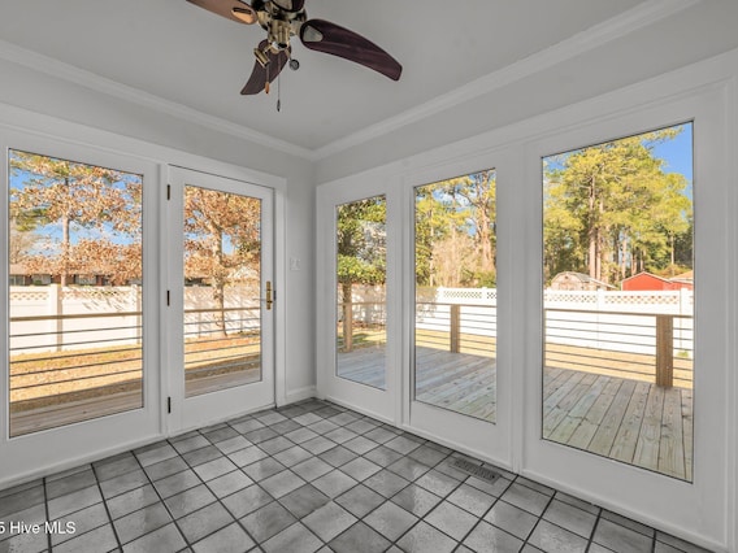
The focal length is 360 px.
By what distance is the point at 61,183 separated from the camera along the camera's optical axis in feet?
7.94

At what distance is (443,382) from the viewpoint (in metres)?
2.80

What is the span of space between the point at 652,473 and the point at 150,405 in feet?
10.6

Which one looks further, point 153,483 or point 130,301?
point 130,301

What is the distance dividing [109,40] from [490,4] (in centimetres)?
211

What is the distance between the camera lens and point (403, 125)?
9.87 feet

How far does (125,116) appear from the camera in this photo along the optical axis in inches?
103

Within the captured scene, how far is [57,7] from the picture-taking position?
1.85 metres

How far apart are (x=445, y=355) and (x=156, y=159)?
2651mm

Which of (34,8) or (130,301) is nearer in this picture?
(34,8)

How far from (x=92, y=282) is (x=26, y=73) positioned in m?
1.33

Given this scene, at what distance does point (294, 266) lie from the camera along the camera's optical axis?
11.9 feet

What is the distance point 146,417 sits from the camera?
8.95 ft

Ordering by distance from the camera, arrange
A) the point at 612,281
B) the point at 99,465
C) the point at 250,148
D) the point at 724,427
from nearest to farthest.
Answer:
the point at 724,427, the point at 612,281, the point at 99,465, the point at 250,148

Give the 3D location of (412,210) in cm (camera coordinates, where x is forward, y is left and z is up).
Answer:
(295, -36, 53)

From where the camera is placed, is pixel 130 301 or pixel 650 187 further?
pixel 130 301

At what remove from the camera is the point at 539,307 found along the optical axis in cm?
222

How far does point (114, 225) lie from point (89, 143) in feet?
1.82

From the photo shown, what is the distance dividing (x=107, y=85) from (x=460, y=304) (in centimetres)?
289

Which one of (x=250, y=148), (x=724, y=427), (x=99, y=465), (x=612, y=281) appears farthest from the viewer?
(x=250, y=148)

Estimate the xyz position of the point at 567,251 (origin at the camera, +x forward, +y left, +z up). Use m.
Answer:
(2.15, -1.18, 0.15)

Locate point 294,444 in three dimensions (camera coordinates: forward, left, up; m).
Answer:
(2.72, 0.56, -1.26)

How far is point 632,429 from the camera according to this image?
1.94 meters
